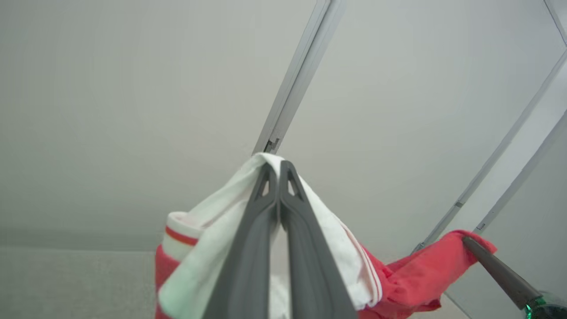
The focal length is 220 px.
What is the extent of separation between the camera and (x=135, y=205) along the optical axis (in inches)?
20.75

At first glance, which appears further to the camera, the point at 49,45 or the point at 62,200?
the point at 62,200

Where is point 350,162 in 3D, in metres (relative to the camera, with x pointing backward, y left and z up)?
(-0.698, -0.216, -0.027)

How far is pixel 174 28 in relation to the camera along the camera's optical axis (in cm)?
40.3

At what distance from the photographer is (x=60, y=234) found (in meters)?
0.493

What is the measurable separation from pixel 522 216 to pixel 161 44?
4.543ft

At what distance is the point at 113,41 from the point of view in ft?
1.245

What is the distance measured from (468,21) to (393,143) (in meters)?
0.410

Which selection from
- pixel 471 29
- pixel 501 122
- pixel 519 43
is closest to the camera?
pixel 471 29

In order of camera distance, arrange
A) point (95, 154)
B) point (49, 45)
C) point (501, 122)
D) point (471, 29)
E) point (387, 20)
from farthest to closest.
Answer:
point (501, 122) > point (471, 29) > point (387, 20) > point (95, 154) > point (49, 45)

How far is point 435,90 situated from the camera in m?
0.681

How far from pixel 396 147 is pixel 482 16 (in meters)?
0.461

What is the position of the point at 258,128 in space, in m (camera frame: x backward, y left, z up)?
(-0.547, 0.062, 0.065)

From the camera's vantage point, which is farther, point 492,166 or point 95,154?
point 492,166

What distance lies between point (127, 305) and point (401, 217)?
98.7 cm

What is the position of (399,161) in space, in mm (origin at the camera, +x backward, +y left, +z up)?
(-771, -414, -27)

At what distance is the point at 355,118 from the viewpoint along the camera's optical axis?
2.063 feet

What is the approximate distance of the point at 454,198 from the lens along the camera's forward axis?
3.318 ft

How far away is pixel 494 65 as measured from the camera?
0.721 meters

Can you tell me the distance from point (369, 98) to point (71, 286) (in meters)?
0.690

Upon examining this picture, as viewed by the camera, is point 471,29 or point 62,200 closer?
point 62,200

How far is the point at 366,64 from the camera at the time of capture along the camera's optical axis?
564mm

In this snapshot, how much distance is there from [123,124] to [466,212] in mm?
1384
